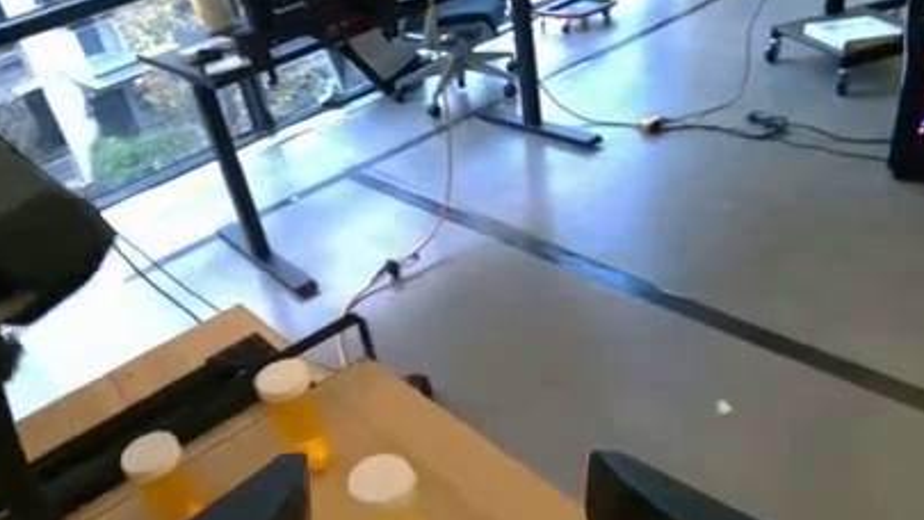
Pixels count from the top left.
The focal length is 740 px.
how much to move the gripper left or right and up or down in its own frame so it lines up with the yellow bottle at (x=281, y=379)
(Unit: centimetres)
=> left: 6.5 centimetres, then down: 8.5 centimetres
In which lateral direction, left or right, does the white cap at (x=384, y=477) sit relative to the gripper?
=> left
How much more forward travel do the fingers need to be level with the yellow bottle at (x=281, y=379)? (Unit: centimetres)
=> 24.2 centimetres
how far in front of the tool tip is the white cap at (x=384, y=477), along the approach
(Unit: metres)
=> 0.164 metres
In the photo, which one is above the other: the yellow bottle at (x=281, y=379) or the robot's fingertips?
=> the yellow bottle at (x=281, y=379)
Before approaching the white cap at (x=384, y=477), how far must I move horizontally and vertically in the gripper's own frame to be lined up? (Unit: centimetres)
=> left: 1.4 centimetres, then down: 9.5 centimetres
